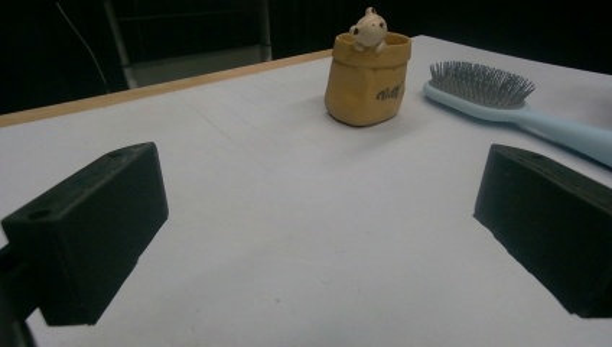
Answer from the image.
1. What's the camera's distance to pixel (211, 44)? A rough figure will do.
168 centimeters
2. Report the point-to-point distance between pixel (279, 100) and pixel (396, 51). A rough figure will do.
15 centimeters
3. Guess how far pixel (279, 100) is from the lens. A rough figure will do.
37 centimeters
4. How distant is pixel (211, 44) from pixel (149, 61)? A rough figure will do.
33 centimeters
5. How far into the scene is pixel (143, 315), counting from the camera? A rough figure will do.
15 centimeters
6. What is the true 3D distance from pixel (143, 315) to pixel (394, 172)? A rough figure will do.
20 centimeters
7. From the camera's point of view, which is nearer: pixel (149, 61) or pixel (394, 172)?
pixel (394, 172)
